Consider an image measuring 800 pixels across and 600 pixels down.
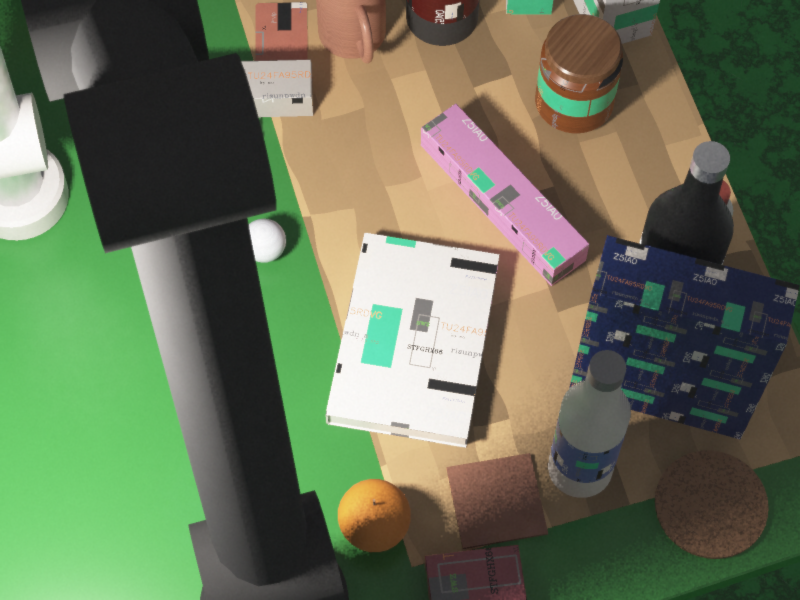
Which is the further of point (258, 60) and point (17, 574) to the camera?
point (258, 60)

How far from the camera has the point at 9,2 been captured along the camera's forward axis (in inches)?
73.93

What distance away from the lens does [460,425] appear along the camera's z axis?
5.399 ft

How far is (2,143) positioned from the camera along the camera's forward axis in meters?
1.636

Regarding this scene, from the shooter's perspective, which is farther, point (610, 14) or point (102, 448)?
point (610, 14)

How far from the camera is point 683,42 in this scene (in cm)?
280.5

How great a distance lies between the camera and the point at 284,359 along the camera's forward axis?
170.1 cm

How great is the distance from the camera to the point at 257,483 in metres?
1.313

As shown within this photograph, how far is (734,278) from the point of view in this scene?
1.497m

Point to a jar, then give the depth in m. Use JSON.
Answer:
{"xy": [579, 73], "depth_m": 1.716}

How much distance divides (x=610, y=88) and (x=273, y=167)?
344 millimetres

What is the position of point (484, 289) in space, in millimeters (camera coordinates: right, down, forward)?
(81, -10, 1707)

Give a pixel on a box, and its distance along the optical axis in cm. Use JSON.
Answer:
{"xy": [686, 334], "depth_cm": 150.8}

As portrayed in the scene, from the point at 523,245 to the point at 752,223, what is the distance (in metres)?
1.021

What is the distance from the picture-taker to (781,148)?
2.722m

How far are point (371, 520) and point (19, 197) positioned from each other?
474 mm

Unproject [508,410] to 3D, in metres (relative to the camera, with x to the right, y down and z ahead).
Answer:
(0.102, 0.104, 1.678)

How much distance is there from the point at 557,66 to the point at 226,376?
0.641 metres
